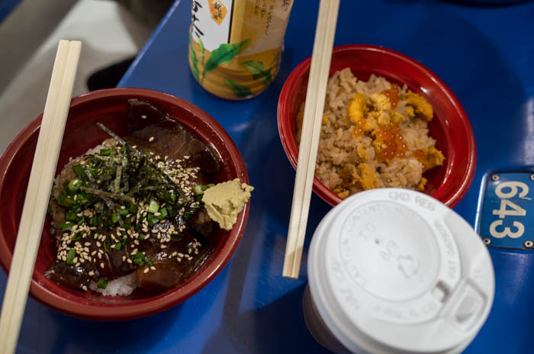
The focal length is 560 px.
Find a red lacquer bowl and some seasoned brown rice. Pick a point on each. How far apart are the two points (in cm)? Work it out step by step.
Red lacquer bowl: pixel (418, 82), depth ≈ 37.3 cm
Seasoned brown rice: pixel (373, 136), depth ≈ 35.2 cm
Gap across the image ≈ 5.0 cm
Depth gap = 37.3 − 35.2 = 2.1 cm
Straight-line distance = √(gap across the image² + depth gap²) = √(5.0² + 2.1²) = 5.4 cm
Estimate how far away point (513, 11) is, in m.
0.441
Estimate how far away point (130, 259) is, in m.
0.310
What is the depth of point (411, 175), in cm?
34.8
